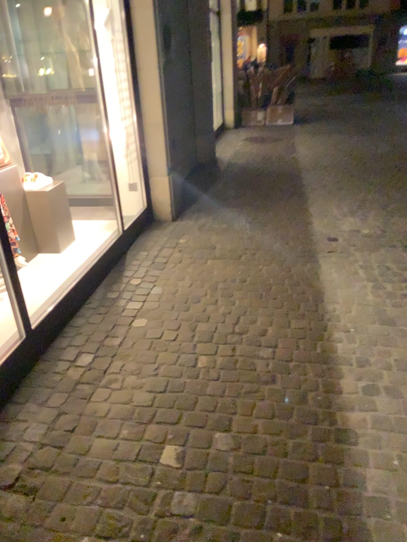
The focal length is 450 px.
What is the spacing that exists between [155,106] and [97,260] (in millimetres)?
1528

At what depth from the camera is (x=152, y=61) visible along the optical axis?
12.2 ft

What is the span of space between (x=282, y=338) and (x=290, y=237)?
1484mm

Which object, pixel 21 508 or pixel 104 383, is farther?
pixel 104 383

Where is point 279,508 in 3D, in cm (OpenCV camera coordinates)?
(26, 82, 150)

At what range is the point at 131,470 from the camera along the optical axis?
5.48 feet

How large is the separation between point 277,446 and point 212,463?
267 millimetres

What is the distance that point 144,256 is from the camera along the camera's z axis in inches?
137

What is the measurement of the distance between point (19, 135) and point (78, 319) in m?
2.58

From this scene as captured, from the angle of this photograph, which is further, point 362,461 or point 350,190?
point 350,190

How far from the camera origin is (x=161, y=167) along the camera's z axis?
13.3 feet

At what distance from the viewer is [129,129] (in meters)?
4.08

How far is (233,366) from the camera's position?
7.29ft

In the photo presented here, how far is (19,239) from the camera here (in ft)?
10.5

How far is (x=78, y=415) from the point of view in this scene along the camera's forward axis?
194 centimetres

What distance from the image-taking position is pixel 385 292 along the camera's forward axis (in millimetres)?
2824

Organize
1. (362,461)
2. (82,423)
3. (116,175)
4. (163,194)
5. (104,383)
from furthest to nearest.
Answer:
(163,194), (116,175), (104,383), (82,423), (362,461)

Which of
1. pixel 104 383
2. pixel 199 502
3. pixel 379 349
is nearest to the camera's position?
pixel 199 502

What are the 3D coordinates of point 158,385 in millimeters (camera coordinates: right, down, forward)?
(-205, 565, 2107)

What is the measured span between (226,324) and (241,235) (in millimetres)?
1405

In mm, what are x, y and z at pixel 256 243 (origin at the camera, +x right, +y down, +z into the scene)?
(437, -175, 3639)

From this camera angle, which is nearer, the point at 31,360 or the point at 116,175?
the point at 31,360

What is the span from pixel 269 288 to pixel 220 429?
127cm
